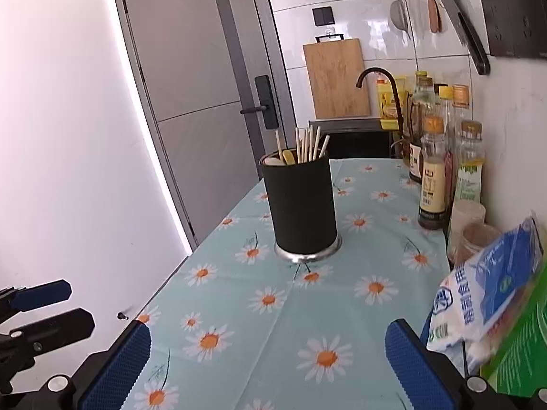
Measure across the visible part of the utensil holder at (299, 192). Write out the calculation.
True size ~ 10.0 cm
Opposite edges: (271, 211), (333, 202)
Apparent size = sqrt((333 - 271)**2 + (211 - 202)**2) = 63 px
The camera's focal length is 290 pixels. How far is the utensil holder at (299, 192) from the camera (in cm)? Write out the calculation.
Depth = focal length * true size / apparent size = 290 * 10.0 / 63 = 46.0 cm
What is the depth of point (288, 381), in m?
0.30
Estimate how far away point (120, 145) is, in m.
1.52
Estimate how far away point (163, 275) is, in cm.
193.0
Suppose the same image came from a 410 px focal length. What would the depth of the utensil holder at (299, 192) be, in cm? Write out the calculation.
Depth = focal length * true size / apparent size = 410 * 10.0 / 63 = 65.1 cm
